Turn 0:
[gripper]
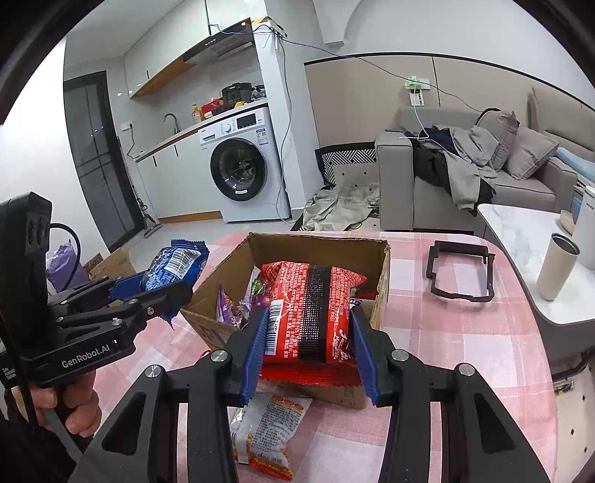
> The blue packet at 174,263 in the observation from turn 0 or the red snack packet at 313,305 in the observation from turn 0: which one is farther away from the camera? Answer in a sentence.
Seen from the camera, of the blue packet at 174,263 in the observation from turn 0 and the red snack packet at 313,305 in the observation from turn 0 the further one is the blue packet.
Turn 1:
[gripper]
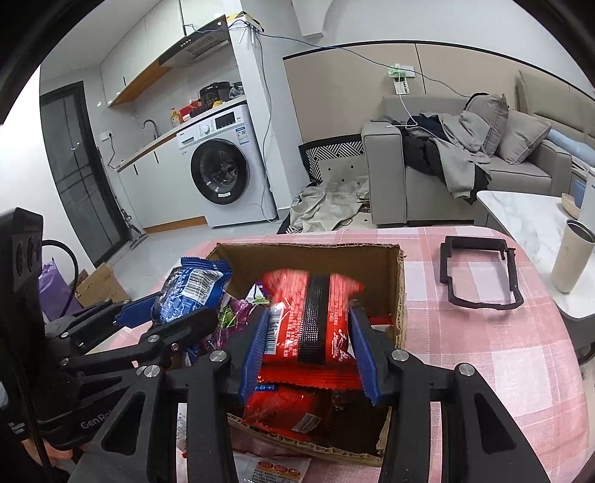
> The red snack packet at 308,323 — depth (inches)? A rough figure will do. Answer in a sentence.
The z-distance from the camera to the red snack packet at 308,323 is 4 inches.
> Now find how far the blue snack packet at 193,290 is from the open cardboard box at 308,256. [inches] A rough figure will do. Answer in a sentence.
The vector from the open cardboard box at 308,256 to the blue snack packet at 193,290 has a length of 4 inches.
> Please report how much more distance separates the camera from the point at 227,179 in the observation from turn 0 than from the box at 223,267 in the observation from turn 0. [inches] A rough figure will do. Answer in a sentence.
The depth offset of the point at 227,179 in the observation from turn 0 relative to the box at 223,267 in the observation from turn 0 is 54 inches.
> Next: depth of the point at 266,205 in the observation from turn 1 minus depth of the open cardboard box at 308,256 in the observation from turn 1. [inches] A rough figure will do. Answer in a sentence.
From the viewpoint, the point at 266,205 in the observation from turn 1 is farther than the open cardboard box at 308,256 in the observation from turn 1 by approximately 54 inches.
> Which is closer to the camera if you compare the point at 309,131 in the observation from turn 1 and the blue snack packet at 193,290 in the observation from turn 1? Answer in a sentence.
Comparing the point at 309,131 in the observation from turn 1 and the blue snack packet at 193,290 in the observation from turn 1, the smaller distance from the camera belongs to the blue snack packet at 193,290 in the observation from turn 1.
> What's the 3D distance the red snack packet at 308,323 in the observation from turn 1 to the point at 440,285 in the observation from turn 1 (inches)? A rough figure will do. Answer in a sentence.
In the real scene, the red snack packet at 308,323 in the observation from turn 1 and the point at 440,285 in the observation from turn 1 are separated by 9 inches, point to point.
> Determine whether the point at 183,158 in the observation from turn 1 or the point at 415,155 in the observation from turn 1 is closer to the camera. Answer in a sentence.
Of the point at 183,158 in the observation from turn 1 and the point at 415,155 in the observation from turn 1, the shallower in depth is the point at 415,155 in the observation from turn 1.
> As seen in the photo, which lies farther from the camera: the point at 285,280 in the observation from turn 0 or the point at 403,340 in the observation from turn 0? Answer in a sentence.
From the camera's viewpoint, the farther of the point at 285,280 in the observation from turn 0 and the point at 403,340 in the observation from turn 0 is the point at 403,340 in the observation from turn 0.
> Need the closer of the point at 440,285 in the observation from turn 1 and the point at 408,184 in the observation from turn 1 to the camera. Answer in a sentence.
For the point at 440,285 in the observation from turn 1 versus the point at 408,184 in the observation from turn 1, closer to the camera is the point at 440,285 in the observation from turn 1.
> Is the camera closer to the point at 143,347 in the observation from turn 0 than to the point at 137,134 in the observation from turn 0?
yep
